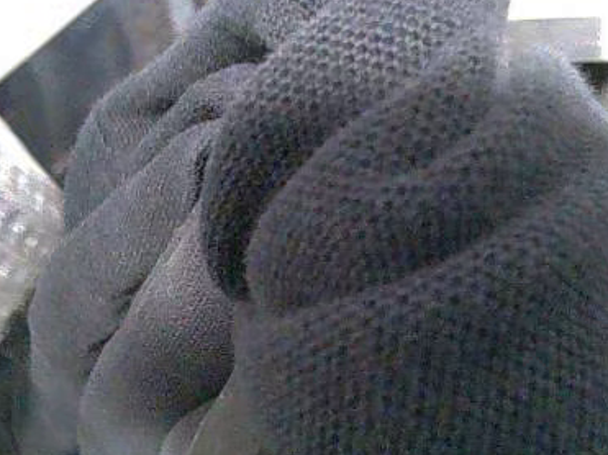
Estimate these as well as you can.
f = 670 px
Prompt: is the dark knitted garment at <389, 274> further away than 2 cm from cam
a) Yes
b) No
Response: a)

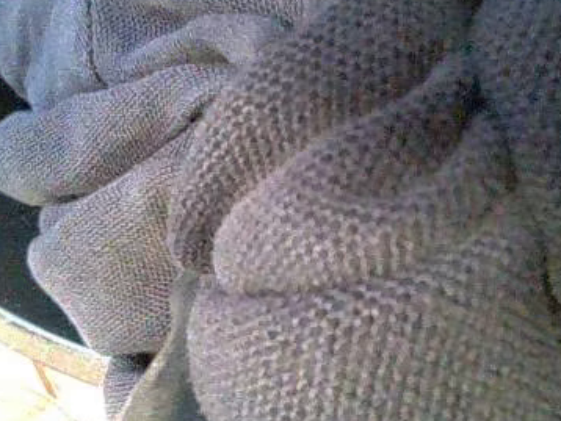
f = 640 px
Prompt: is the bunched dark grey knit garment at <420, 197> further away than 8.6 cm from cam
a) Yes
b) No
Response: b)

